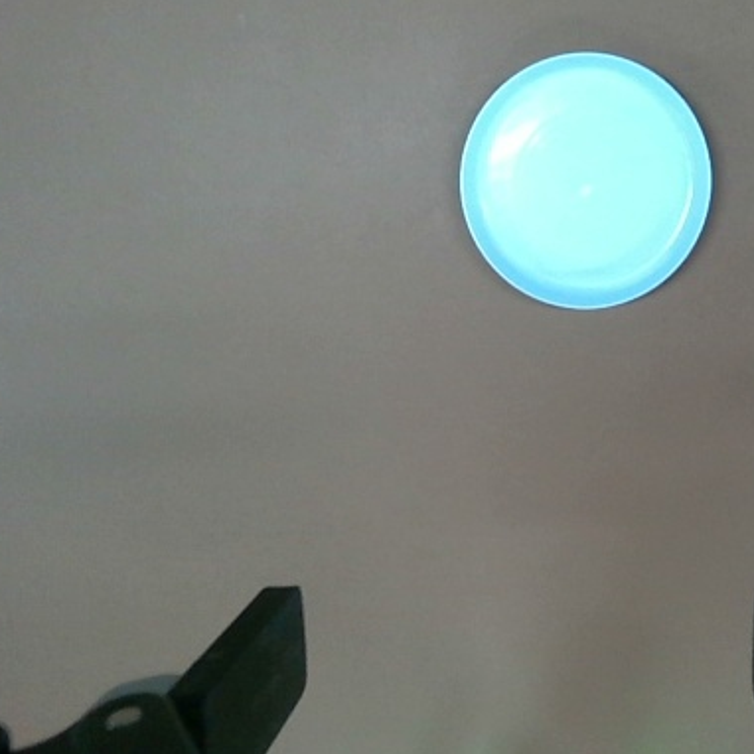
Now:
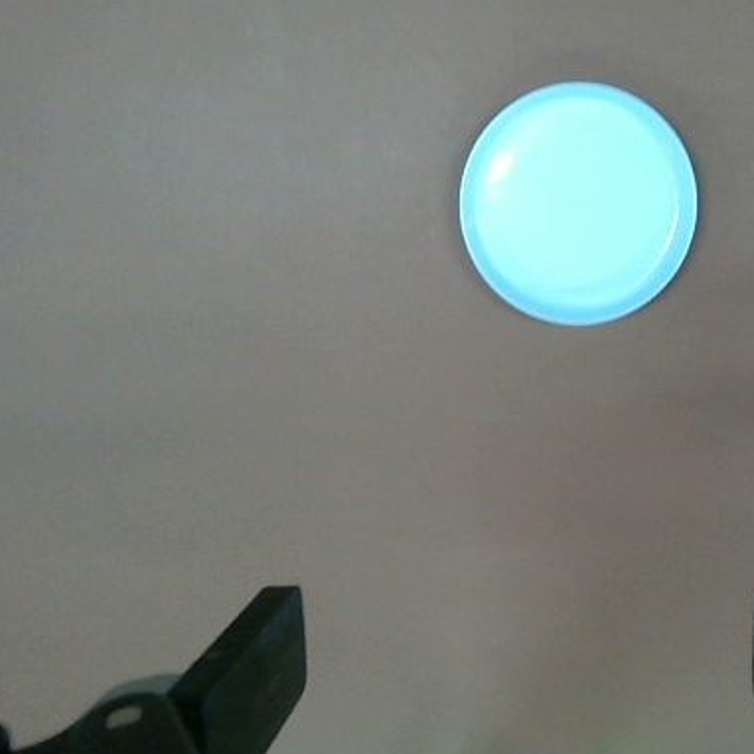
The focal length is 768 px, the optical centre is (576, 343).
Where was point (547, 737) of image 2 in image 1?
[579, 732]
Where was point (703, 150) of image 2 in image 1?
[717, 117]
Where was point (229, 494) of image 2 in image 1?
[251, 490]
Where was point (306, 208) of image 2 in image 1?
[309, 198]
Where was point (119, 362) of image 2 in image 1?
[138, 361]
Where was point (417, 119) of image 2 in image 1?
[415, 100]
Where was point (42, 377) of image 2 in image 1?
[67, 378]
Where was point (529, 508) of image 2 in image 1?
[550, 500]
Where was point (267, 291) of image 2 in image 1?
[275, 285]
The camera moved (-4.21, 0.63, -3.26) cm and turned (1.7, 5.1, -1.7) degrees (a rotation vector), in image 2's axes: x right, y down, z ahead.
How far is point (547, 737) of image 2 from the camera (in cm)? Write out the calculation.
In image 1: (579, 732)
Lens distortion: small
Without the rotation = (579, 732) rotated by (-1.7, -5.1, 1.7) degrees = (498, 762)
Shift in x = 498 - 547 = -49 px
Pixels from centre = 498 - 576 = -78 px
Depth = (focal length * move right - pixels from centre * move ahead) / shift = (768 * (-4.21) - (-78) * (-3.26)) / (-49) = (-3233.28 - 254.28) / (-49) = -3487.56 / (-49) = 71.2 cm
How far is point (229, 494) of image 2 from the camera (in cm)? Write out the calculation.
In image 1: (251, 490)
Lens distortion: small
Without the rotation = (251, 490) rotated by (-1.7, -5.1, 1.7) degrees = (160, 510)
Shift in x = 160 - 229 = -69 px
Pixels from centre = 160 - 576 = -416 px
Depth = (focal length * move right - pixels from centre * move ahead) / shift = (768 * (-4.21) - (-416) * (-3.26)) / (-69) = (-3233.28 - 1356.16) / (-69) = -4589.44 / (-69) = 66.5 cm
